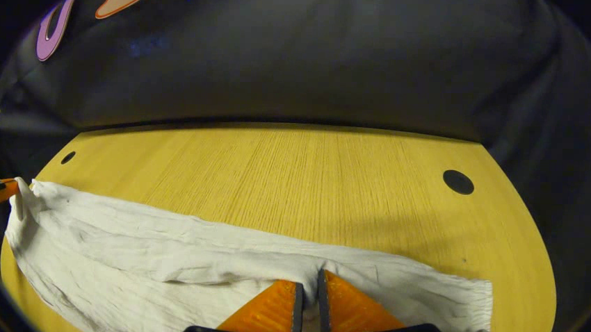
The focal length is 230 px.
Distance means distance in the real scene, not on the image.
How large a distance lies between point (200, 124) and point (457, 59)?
1.540 ft

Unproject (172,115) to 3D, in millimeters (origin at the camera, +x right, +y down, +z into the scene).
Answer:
(-229, -110, 364)

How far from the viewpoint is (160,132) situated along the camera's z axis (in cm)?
37.8

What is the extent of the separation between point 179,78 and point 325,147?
275mm

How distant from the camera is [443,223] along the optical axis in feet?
0.690

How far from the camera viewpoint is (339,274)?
0.153m

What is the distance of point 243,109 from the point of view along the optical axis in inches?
13.93

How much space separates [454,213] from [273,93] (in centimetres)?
31.9

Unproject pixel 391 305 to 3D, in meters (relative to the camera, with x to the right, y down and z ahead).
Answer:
(0.071, 0.118, 0.126)

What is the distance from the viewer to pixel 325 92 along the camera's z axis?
1.050ft

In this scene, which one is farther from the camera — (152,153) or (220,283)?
(152,153)

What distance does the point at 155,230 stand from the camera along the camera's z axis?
19.2 centimetres

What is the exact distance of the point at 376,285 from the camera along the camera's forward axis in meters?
0.145

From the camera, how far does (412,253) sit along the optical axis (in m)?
0.185

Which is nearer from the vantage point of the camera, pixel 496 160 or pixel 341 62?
pixel 341 62

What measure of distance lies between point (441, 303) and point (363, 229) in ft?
0.384

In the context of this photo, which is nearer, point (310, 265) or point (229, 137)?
point (310, 265)

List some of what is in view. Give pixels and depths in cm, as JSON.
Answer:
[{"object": "trousers", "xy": [174, 267], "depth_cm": 15.1}]
